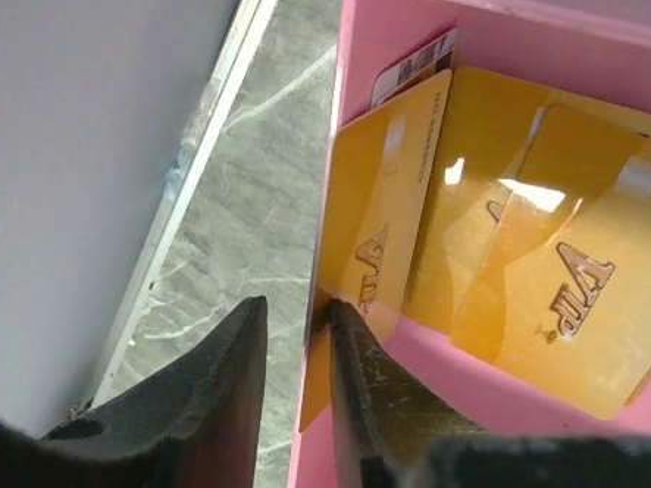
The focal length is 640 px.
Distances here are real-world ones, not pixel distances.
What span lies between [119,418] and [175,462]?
2.3 cm

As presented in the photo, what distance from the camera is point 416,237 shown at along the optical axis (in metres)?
0.19

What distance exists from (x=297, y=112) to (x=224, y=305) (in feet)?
0.32

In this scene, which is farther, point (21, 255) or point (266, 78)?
point (21, 255)

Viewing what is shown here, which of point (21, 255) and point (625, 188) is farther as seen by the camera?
point (21, 255)

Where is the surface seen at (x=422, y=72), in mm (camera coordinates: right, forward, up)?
(23, 147, 40)

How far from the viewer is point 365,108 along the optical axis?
12.8cm

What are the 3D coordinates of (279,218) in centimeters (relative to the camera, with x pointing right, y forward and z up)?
(-1.6, 23.1, 0.9)

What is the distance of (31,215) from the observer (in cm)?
21.4

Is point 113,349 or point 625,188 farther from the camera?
point 113,349

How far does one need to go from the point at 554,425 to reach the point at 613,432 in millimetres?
18

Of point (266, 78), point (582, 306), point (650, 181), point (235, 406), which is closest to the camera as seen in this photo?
point (235, 406)

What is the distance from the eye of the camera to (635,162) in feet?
0.51

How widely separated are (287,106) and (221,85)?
0.153ft

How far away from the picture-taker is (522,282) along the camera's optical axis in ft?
0.60

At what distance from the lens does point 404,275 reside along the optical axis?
19.1 cm

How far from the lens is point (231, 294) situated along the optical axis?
26.0cm

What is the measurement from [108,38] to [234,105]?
4.6 centimetres

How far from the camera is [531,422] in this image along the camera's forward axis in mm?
215

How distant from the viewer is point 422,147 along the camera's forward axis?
0.535ft

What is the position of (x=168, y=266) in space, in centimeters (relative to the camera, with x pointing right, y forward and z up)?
(-6.7, 26.9, -1.0)

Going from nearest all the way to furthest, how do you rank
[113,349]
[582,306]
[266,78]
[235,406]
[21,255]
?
[235,406]
[582,306]
[266,78]
[21,255]
[113,349]

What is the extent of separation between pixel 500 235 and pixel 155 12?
12.7 centimetres
